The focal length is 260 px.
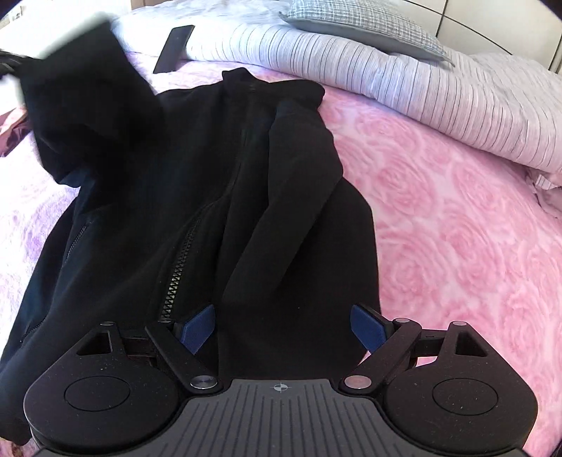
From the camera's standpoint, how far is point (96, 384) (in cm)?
4.7

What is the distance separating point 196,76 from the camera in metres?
0.502

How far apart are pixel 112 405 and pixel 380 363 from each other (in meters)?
0.069

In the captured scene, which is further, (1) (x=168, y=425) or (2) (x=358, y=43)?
(2) (x=358, y=43)

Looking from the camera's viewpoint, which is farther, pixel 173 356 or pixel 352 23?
pixel 352 23

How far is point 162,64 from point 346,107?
0.463 meters

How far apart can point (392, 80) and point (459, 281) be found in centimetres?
37.2

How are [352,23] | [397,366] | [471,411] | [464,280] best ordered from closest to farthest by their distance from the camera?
[471,411]
[397,366]
[464,280]
[352,23]

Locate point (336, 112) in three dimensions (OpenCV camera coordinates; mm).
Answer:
(112, -239, 431)

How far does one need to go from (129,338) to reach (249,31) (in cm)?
64.2

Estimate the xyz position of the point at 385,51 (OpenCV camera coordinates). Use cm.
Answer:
(23.4, -40.5, 41.3)

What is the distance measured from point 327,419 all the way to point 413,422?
0.018m

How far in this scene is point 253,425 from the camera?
43mm

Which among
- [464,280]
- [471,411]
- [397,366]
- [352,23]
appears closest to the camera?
[471,411]

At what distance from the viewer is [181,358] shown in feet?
0.223

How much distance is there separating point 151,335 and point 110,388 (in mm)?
33

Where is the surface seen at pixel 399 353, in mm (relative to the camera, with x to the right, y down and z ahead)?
(38, 33, 69)

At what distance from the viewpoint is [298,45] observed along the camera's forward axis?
434mm

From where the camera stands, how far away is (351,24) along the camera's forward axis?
39.0 cm

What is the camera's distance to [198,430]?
0.040 m

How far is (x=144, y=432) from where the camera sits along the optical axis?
0.121 feet

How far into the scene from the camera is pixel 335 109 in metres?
0.433

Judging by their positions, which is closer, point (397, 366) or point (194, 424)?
point (194, 424)
